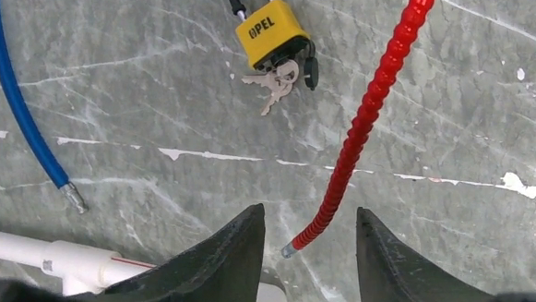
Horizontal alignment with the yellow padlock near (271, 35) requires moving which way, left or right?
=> Left, I think.
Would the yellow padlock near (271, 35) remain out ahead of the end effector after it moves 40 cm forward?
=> No.
